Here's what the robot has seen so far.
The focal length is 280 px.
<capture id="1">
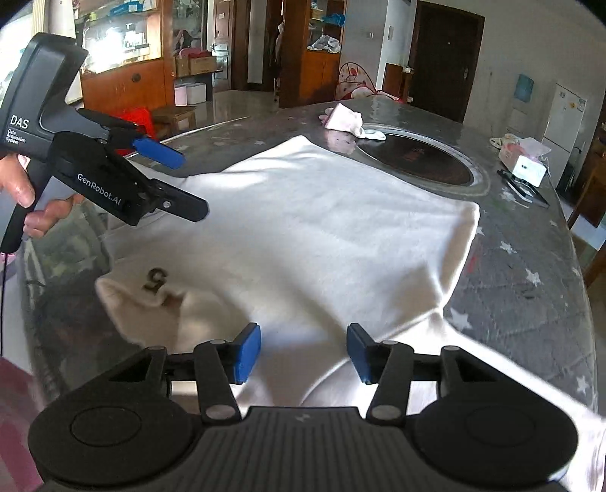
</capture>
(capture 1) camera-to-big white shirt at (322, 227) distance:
25.0 cm
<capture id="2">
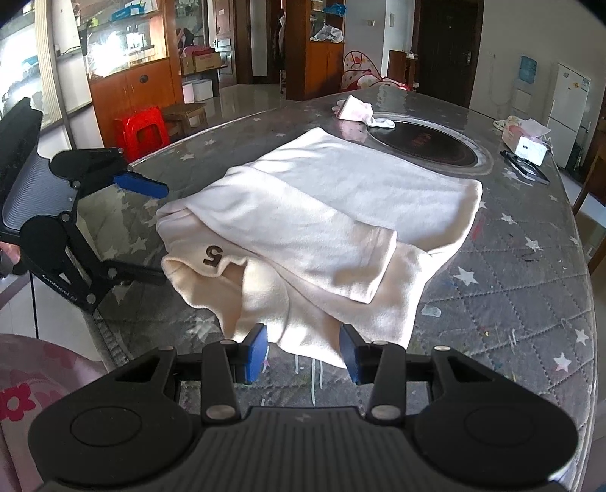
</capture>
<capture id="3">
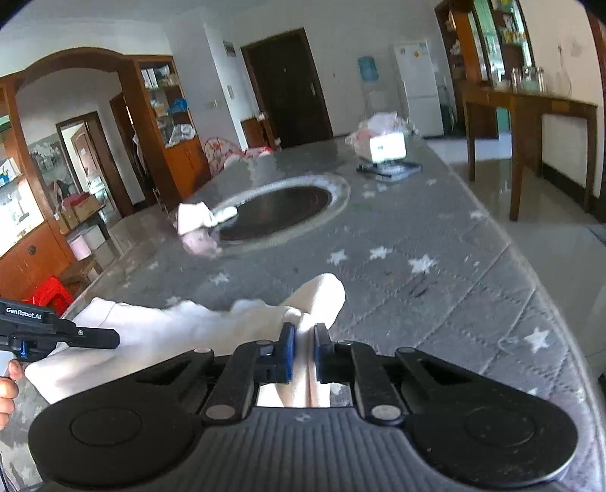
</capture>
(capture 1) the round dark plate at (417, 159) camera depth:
44.4 cm
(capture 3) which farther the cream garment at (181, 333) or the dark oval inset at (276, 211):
the dark oval inset
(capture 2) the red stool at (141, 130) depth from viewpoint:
146.4 cm
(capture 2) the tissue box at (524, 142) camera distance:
45.0 cm
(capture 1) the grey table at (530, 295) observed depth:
21.4 cm
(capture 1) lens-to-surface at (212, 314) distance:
17.1 cm
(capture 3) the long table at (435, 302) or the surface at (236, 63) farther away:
the surface at (236, 63)
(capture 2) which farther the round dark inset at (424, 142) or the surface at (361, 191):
the round dark inset at (424, 142)
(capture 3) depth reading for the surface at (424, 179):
43.4 cm
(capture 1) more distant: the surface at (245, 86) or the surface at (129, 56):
the surface at (245, 86)
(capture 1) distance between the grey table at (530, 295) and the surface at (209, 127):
57.3 cm
